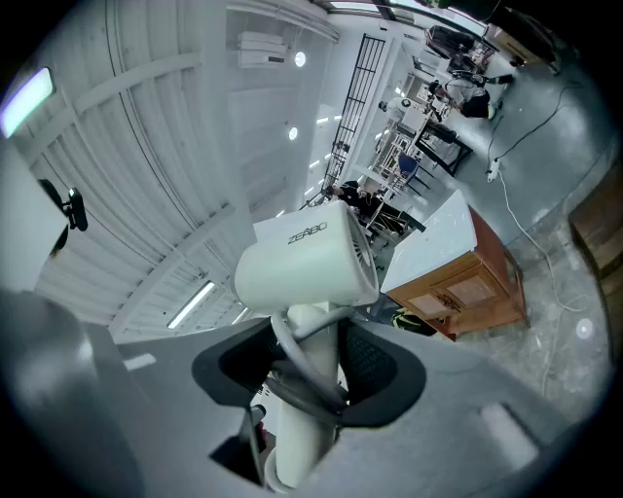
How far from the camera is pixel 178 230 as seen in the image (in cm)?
153.8

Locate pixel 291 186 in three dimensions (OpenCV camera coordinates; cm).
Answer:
(-95.2, -337.0, 794.6)

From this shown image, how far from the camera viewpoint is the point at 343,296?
0.087 meters

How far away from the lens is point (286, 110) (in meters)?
4.597

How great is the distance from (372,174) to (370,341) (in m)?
6.406

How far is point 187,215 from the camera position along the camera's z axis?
155.3 centimetres

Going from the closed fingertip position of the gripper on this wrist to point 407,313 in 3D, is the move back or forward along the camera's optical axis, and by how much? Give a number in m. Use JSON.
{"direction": "forward", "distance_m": 0.869}

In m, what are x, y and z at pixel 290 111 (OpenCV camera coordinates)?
(-0.725, -5.509, 4.737)

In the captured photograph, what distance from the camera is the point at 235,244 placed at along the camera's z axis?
2.864 meters

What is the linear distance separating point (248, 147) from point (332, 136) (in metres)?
3.613

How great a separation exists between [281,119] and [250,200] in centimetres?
388.0

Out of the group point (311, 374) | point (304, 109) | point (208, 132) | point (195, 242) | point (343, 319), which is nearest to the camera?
point (311, 374)

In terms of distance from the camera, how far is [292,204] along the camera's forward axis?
29.543 ft

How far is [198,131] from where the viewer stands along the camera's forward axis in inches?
40.53

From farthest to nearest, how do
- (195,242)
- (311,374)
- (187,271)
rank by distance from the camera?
(187,271) > (195,242) > (311,374)

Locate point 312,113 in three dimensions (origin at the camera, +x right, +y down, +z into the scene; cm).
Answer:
(18.6, -525.7, 464.3)

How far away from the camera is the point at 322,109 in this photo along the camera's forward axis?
4677mm

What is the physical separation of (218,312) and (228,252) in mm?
2663

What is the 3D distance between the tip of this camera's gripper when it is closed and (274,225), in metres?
4.628

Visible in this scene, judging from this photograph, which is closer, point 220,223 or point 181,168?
point 181,168

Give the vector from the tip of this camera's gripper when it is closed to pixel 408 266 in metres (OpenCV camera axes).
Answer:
(0.548, 0.064, 0.592)

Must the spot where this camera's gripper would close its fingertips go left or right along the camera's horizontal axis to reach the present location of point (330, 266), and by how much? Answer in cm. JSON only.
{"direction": "right", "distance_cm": 2.0}

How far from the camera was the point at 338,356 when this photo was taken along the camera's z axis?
8.2 cm

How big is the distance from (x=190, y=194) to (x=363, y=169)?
19.289 ft

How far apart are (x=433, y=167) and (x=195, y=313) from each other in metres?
6.327

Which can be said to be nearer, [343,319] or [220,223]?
[343,319]

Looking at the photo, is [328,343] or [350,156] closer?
[328,343]
